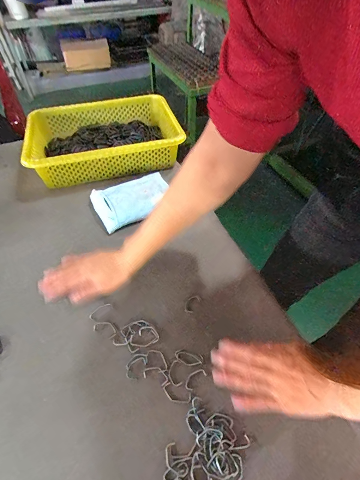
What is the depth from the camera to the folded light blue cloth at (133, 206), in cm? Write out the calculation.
Edges: (97, 214), (167, 182)
Physical span across the line of sight ~ 16.2 cm
Apparent span = sqrt((167 - 97)**2 + (214 - 182)**2) = 77 px
Focal length ~ 280 px
Distance = focal length * physical span / apparent span = 280 * 16.2 / 77 = 58.9 cm
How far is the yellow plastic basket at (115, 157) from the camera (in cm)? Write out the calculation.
Edges: (20, 154), (185, 132)
Physical span across the line of sight ~ 41.6 cm
Apparent span = sqrt((185 - 20)**2 + (154 - 132)**2) = 166 px
Distance = focal length * physical span / apparent span = 280 * 41.6 / 166 = 70.2 cm
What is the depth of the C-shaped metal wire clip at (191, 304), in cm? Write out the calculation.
Edges: (198, 295), (185, 312)
Physical span across the line of sight ~ 3.4 cm
Apparent span = sqrt((198 - 185)**2 + (312 - 295)**2) = 21 px
Distance = focal length * physical span / apparent span = 280 * 3.4 / 21 = 45.3 cm
